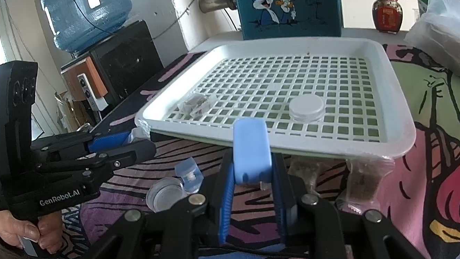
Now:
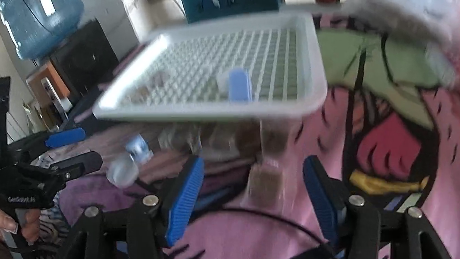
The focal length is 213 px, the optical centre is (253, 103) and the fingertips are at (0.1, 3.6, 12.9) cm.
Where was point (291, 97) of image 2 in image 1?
[373, 135]
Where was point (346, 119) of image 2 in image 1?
[426, 163]
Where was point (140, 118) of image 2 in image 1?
[192, 136]
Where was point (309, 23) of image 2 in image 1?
[382, 53]
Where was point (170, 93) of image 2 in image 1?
[229, 112]
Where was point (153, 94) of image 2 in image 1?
[210, 111]
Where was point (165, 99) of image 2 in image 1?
[225, 119]
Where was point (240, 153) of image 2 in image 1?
[319, 195]
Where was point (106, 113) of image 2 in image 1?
[151, 123]
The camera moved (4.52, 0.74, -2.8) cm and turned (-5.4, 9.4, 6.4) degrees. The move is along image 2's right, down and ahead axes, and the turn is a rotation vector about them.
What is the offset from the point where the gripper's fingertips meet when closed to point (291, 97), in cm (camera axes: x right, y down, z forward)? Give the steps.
Same point in image 1: (373, 135)
Lens distortion: too large to triangulate
Depth by eye ≈ 22.6 cm
Right of the camera = (x − centre x) × depth ÷ focal length = (291 − 253) × 22.6 ÷ 213 = 4.0 cm
Down from the camera = (y − centre y) × depth ÷ focal length = (97 − 103) × 22.6 ÷ 213 = -0.6 cm
Offset = (right, down, depth) − fingertips = (4.0, -0.6, 22.6) − (0.1, 3.6, 12.9) = (3.9, -4.2, 9.7) cm
Would the fingertips close on that exact spot? no
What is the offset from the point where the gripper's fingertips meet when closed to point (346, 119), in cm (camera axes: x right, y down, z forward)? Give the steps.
Same point in image 1: (426, 163)
Lens distortion: too large to triangulate
Depth by eye ≈ 20.1 cm
Right of the camera ≈ 9.5 cm
Down from the camera ≈ 1.6 cm
Offset = (right, down, depth) − fingertips = (9.5, 1.6, 20.1) − (0.1, 3.6, 12.9) = (9.4, -2.0, 7.2) cm
Would the fingertips close on that exact spot? no
